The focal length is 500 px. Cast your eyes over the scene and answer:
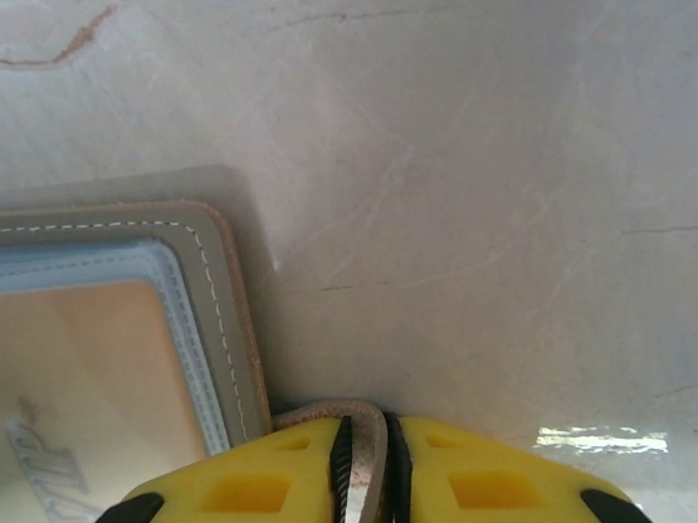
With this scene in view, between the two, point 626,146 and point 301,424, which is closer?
point 626,146

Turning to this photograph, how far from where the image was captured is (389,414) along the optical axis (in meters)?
0.089

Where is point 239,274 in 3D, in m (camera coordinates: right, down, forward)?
(-0.017, 0.002, 0.078)

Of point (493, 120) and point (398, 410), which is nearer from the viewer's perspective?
point (493, 120)

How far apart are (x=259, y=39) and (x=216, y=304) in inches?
1.54

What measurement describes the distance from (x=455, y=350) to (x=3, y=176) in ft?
0.261

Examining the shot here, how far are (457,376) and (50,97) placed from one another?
0.077 m

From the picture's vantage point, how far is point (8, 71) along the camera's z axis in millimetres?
73

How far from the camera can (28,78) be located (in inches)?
2.86

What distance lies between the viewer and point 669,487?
3.34 inches

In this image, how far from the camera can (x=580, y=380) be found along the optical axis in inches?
3.09

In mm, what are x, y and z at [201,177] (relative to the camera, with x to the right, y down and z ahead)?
(-22, -13, 75)

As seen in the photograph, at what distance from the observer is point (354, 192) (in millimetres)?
71

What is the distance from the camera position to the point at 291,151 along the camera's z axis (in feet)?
0.231

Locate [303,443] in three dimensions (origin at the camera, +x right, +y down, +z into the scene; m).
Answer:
(-0.007, 0.028, 0.077)

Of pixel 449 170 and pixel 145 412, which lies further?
pixel 145 412

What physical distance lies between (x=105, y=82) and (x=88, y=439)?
0.067 meters

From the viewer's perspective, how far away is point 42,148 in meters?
0.078

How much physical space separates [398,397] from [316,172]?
42 mm

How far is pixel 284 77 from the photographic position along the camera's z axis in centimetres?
6.6

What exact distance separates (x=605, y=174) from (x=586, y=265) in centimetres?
1.4
